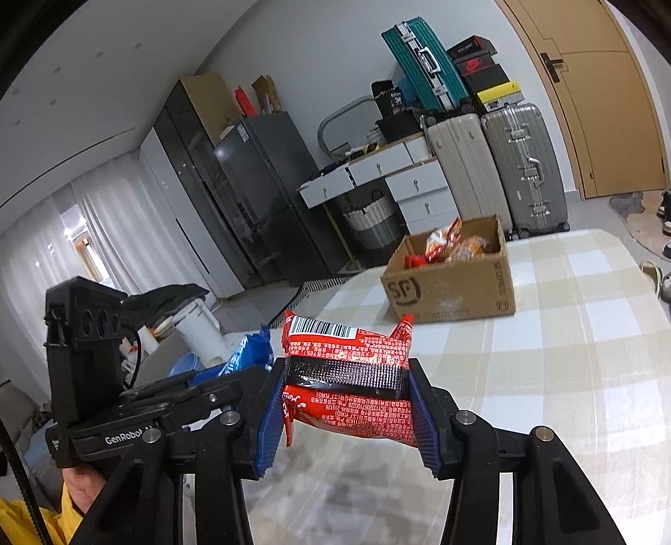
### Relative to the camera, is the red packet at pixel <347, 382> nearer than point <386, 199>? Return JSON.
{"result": true}

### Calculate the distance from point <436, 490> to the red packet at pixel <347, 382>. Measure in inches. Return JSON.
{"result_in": 8.8}

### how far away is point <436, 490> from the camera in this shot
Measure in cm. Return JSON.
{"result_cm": 20.7}

